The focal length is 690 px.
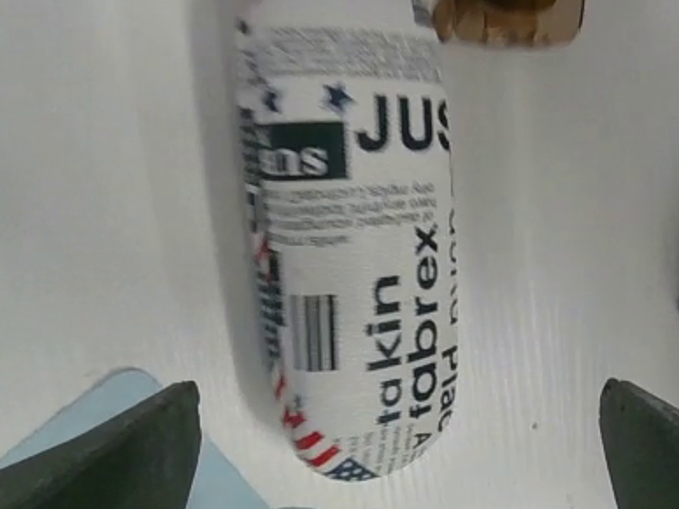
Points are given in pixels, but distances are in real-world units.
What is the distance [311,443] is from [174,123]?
105 millimetres

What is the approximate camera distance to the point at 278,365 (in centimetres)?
21.4

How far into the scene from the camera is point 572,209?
0.896ft

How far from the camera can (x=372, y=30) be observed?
0.197 metres

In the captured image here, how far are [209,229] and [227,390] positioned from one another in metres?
0.054

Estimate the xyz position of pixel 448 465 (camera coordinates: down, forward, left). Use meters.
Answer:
(0.085, 0.267, -0.043)

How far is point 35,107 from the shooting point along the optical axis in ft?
0.655

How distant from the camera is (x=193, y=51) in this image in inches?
8.37

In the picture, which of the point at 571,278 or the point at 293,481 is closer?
the point at 293,481

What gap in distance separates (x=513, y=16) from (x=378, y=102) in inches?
2.72

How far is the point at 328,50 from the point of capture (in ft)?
0.630

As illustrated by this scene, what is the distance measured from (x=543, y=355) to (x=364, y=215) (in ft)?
0.403

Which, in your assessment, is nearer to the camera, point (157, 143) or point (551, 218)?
point (157, 143)

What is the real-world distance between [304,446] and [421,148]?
98 millimetres

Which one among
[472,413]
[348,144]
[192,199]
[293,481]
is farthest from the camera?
[472,413]

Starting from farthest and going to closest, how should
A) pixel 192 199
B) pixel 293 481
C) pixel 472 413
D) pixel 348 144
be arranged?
pixel 472 413, pixel 293 481, pixel 192 199, pixel 348 144

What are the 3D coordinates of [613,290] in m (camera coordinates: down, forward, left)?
(0.015, 0.287, -0.118)

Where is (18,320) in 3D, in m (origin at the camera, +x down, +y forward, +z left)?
(0.019, 0.204, 0.092)

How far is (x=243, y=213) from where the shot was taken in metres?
0.224

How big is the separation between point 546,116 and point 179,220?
14.2 centimetres

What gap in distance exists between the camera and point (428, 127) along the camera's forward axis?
0.209 metres

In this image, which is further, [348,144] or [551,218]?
[551,218]

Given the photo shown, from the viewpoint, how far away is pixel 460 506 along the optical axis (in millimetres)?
272
